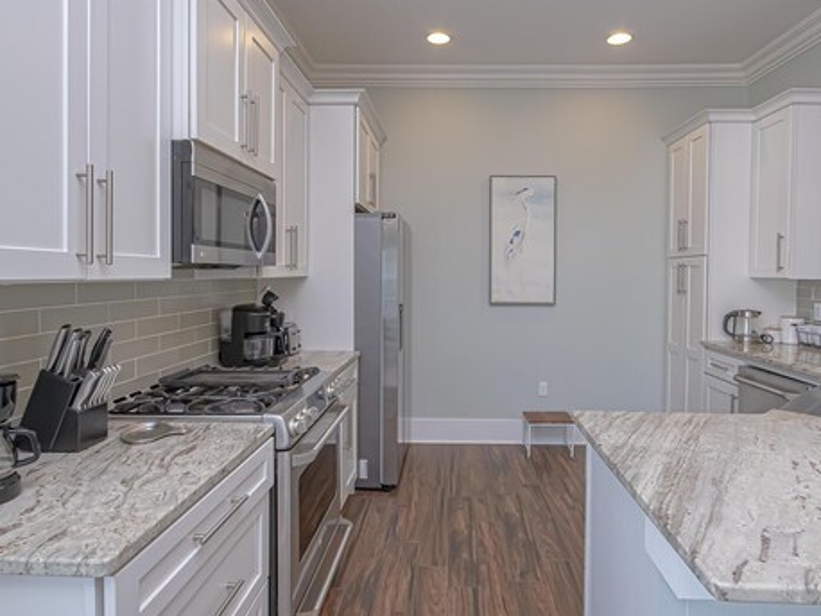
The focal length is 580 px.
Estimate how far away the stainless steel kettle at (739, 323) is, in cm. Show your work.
Opposite edges: (721, 325), (758, 325)
Physical span: about 23.9 cm
Apparent span = 758 - 721 = 37 px
Depth = focal length * physical span / apparent span = 580 * 23.9 / 37 = 374.6 cm
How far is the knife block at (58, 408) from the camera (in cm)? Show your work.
Opposite edges: (20, 419), (108, 419)
Physical span: about 22.3 cm
Apparent span = 108 - 20 = 88 px
Depth = focal length * physical span / apparent span = 580 * 22.3 / 88 = 147.0 cm
